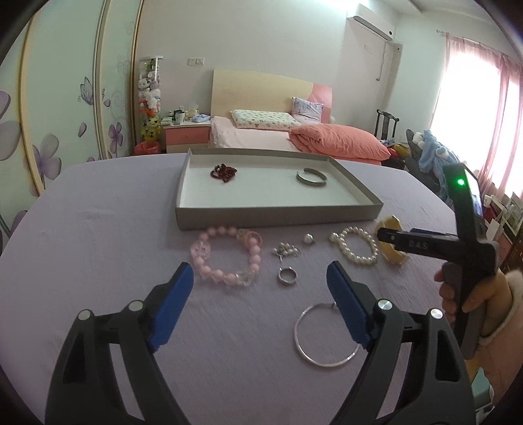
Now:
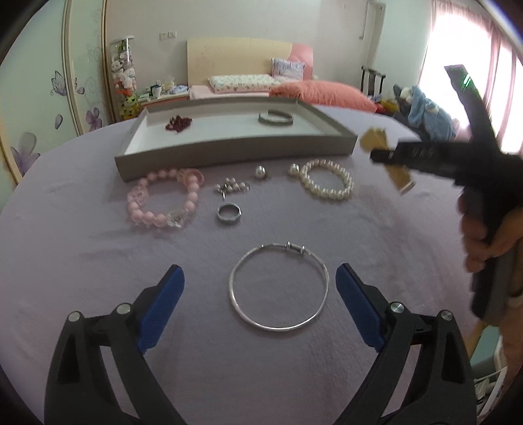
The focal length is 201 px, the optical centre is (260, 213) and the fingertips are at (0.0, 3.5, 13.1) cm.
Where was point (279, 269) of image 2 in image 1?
[328, 323]
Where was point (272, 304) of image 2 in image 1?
[325, 349]
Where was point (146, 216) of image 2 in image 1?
[215, 273]
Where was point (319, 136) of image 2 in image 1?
[354, 206]
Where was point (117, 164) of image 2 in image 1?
[177, 213]
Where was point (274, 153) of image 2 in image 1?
[316, 219]
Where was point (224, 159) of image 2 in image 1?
[277, 222]
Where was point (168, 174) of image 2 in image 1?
[228, 231]
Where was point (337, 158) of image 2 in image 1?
[365, 224]
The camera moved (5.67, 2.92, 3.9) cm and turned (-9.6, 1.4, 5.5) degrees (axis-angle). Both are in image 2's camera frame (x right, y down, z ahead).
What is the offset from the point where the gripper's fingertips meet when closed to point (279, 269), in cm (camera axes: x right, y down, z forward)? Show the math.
In image 1: (328, 323)
Lens distortion: too large to triangulate
Estimated depth ~ 14.6 cm
Right of the camera = (x - centre x) * depth / focal length = (279 - 260) * 14.6 / 201 = 1.4 cm
Down from the camera = (y - centre y) * depth / focal length = (269 - 213) * 14.6 / 201 = 4.1 cm
Offset = (right, down, depth) - fingertips = (1.4, 4.1, 14.6) - (0.0, 3.5, 13.1) = (1.4, 0.6, 1.5) cm
Would the fingertips close on that exact spot? maybe
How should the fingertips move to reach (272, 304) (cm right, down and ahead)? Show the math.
In image 1: (325, 349)
Lens distortion: too large to triangulate
Estimated depth ~ 12.6 cm
Right of the camera ~ 0.8 cm
Down from the camera ~ 6.2 cm
Offset = (right, down, depth) - fingertips = (0.8, 6.2, 12.6) - (0.0, 3.5, 13.1) = (0.8, 2.7, -0.5) cm
Would the fingertips close on that exact spot? no
